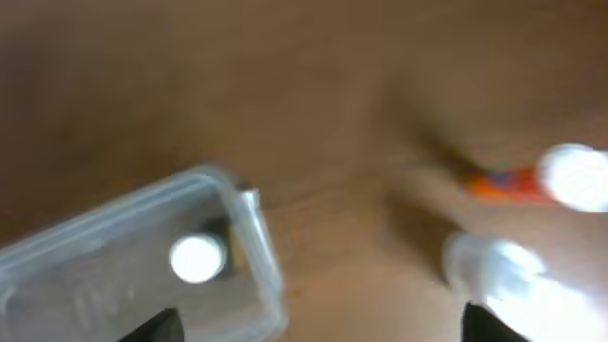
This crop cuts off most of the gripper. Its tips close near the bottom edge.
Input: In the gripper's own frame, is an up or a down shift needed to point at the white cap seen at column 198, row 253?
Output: down
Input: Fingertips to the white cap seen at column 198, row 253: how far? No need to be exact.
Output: approximately 17 cm
